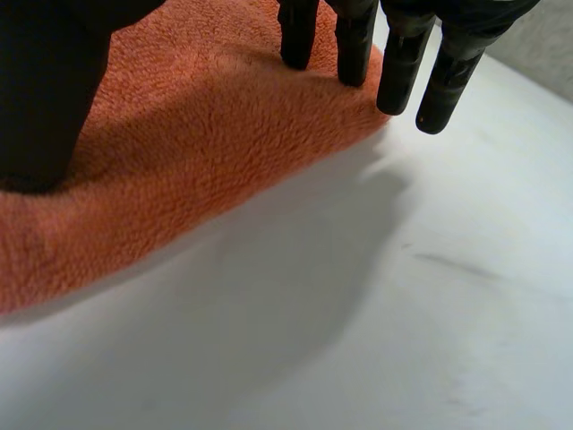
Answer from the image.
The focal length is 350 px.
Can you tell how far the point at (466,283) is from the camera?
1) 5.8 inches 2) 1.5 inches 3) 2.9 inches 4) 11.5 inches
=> 1
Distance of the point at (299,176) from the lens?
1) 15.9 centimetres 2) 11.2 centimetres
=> 1
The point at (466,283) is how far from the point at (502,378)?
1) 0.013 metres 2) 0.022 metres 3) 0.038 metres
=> 3
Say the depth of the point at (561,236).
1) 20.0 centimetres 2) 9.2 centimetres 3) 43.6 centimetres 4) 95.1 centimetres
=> 1
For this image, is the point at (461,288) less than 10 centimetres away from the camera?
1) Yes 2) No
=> 2
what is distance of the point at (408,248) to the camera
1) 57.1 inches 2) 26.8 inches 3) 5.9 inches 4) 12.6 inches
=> 3
